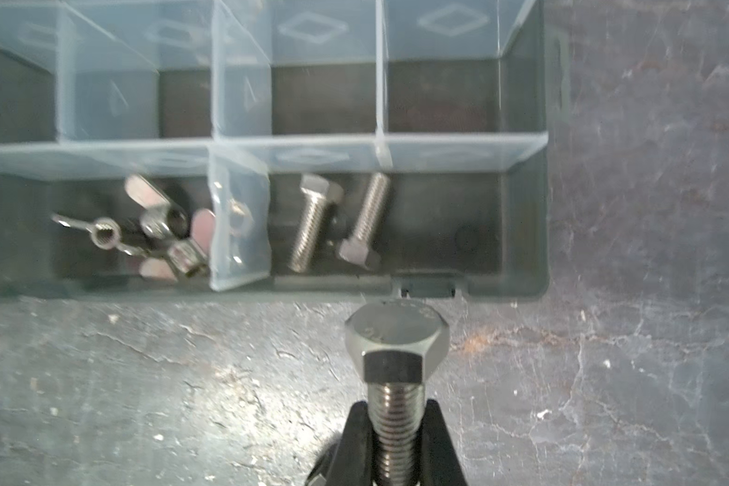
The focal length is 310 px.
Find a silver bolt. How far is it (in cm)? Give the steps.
Position in the image: (322, 193)
Opposite edges: (310, 263), (323, 178)
Apparent size = √((323 − 310)² + (263 − 178)²) = 86 px
Physical size ≈ 4.6 cm
Distance = focal length × physical size ÷ apparent size = 310 × 4.6 ÷ 86 = 16.6 cm
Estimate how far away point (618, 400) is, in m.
0.19
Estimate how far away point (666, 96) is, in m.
0.19
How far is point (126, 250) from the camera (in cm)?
17.3
